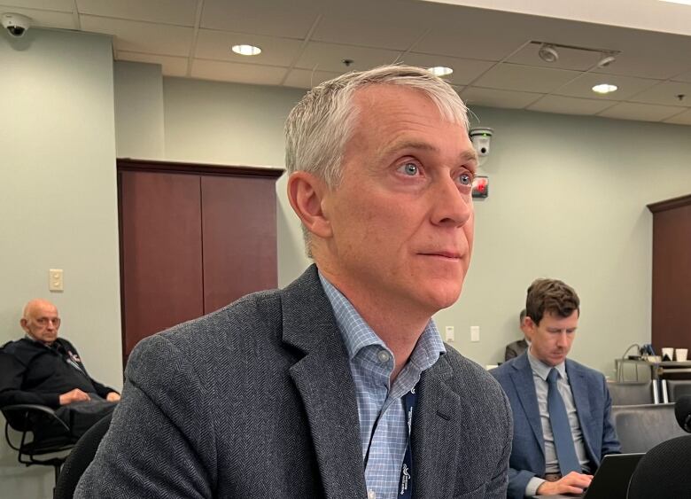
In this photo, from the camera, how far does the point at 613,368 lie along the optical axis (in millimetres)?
5801

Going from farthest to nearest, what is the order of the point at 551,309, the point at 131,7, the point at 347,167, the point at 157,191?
1. the point at 157,191
2. the point at 131,7
3. the point at 551,309
4. the point at 347,167

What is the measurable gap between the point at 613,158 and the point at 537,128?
88 cm

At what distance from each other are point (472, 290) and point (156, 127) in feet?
10.0

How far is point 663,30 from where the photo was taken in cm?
398

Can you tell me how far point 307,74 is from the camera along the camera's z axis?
4781 millimetres

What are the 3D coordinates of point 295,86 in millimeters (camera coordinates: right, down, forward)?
(-425, -1385, 5102)

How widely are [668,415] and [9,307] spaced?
12.2 feet

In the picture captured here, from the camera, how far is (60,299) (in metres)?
3.89

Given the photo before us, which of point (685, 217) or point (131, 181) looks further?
point (685, 217)

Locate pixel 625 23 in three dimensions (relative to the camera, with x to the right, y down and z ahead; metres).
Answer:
(1.82, -1.47, 3.90)

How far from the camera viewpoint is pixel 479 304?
5.49 m

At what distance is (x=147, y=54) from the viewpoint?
14.2 ft

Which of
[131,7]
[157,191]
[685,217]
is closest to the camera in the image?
[131,7]

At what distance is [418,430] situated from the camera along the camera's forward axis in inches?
34.9

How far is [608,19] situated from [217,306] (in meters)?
3.25

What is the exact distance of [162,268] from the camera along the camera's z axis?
13.8 ft

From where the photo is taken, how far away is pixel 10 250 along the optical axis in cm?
381

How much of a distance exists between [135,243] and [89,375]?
926 mm

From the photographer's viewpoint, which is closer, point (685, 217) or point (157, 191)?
point (157, 191)

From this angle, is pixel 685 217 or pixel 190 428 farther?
pixel 685 217

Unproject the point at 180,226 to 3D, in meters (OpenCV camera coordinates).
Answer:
(-1.17, -0.16, 4.27)

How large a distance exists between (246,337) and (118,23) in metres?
3.62
